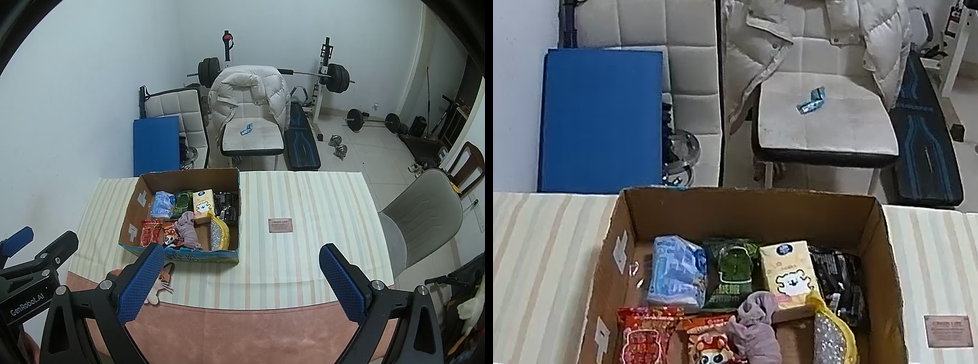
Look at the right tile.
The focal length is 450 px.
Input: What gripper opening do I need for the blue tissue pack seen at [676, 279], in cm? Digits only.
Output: 7.5
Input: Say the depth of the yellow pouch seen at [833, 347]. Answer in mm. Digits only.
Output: 483
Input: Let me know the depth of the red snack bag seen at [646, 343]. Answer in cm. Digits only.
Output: 50.8
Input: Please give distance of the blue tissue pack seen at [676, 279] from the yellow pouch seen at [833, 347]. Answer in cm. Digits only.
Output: 21.1
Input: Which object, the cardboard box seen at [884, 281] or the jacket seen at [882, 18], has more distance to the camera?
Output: jacket
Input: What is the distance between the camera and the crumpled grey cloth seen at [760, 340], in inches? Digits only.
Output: 19.1
